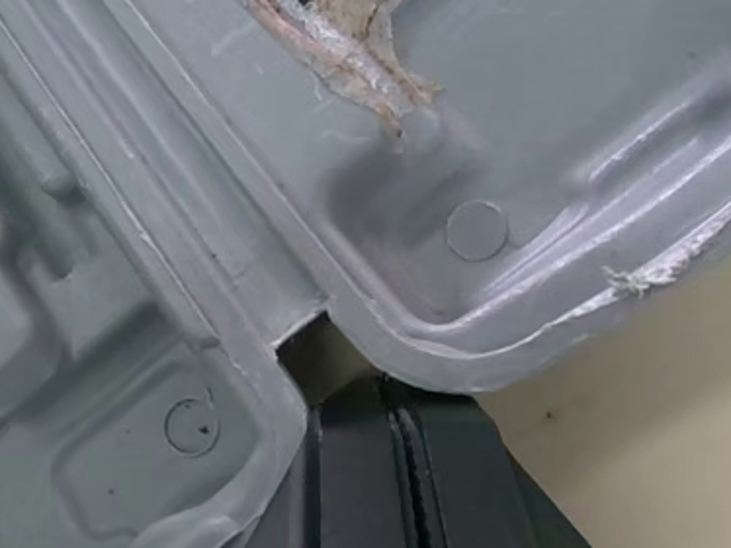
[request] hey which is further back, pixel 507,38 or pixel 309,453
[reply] pixel 507,38
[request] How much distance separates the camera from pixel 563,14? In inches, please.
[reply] 4.1
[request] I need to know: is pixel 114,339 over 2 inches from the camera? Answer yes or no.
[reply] yes
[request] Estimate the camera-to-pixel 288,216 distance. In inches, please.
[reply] 3.7
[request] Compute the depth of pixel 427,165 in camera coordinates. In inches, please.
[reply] 4.0
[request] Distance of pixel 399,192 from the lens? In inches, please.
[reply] 3.9
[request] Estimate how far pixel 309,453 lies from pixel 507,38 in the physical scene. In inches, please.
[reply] 2.4
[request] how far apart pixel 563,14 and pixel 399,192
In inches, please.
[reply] 1.3
